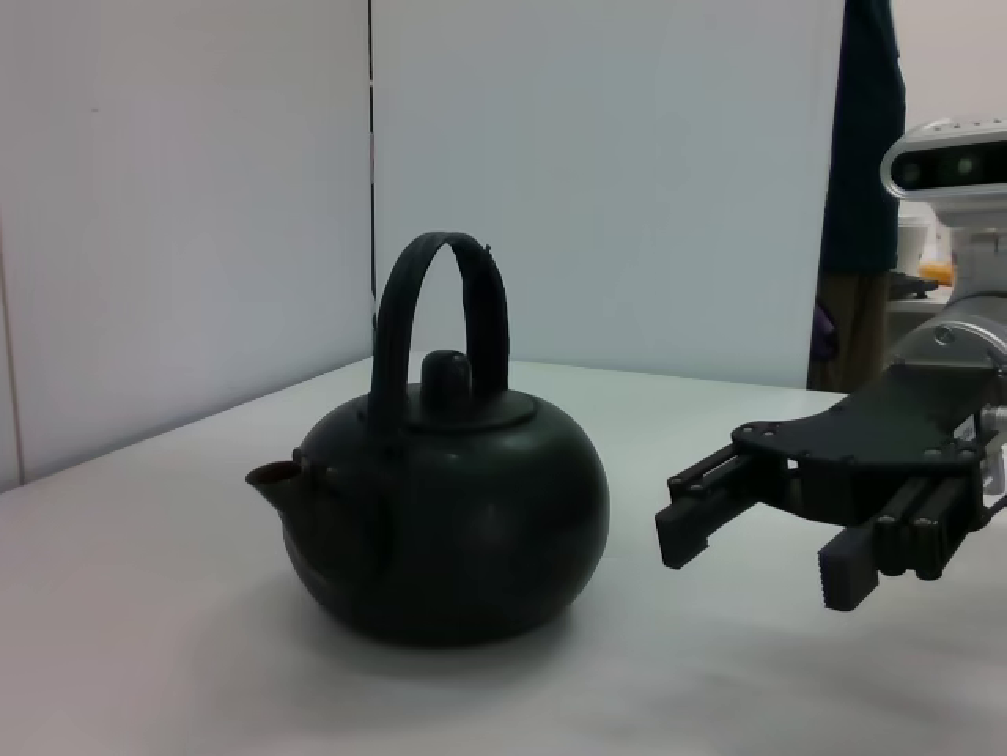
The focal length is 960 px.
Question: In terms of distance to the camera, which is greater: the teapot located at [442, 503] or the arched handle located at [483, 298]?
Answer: arched handle

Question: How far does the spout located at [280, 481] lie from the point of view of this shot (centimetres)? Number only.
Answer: 30

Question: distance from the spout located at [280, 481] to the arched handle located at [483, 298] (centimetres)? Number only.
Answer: 15

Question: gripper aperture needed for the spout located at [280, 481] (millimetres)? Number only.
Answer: 16

